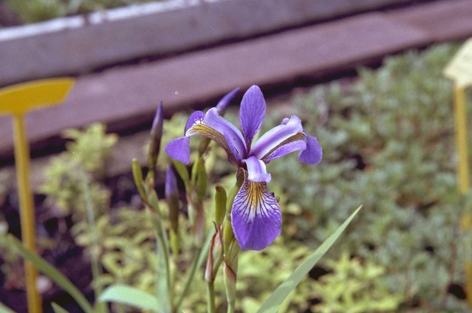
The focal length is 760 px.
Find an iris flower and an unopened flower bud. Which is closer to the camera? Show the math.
Iris flower: at (252, 161), depth ≈ 39.1 cm
Unopened flower bud: at (155, 138), depth ≈ 45.9 cm
Depths: 39.1 < 45.9
Answer: iris flower
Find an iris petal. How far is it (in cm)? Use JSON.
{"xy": [255, 216], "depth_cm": 37.9}
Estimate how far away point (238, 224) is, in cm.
37.6
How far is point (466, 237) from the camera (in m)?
0.61
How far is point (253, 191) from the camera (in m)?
0.39
